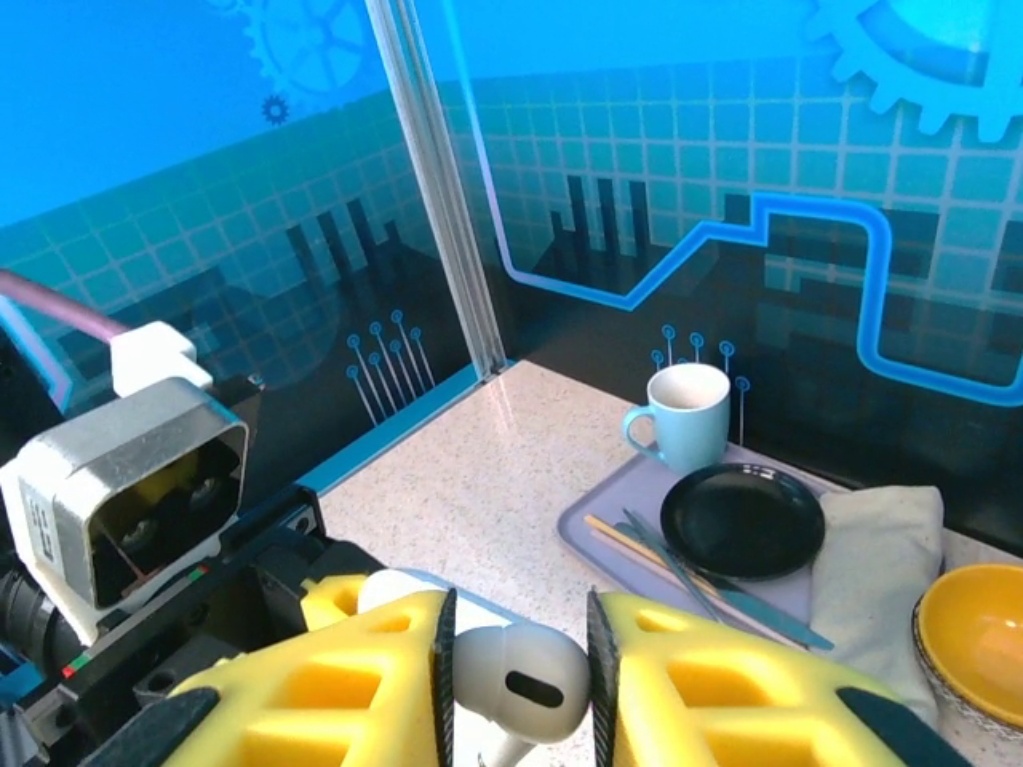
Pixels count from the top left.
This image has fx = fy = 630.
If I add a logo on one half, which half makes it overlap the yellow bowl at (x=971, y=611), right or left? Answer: right
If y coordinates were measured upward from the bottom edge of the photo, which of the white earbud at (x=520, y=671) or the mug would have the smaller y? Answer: the white earbud
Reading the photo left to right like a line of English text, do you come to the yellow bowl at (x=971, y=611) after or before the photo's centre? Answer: after
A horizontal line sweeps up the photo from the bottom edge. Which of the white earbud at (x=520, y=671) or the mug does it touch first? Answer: the white earbud
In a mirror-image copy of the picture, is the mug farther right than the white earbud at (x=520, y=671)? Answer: no
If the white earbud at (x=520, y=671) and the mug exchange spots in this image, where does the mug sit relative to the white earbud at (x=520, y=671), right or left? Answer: left
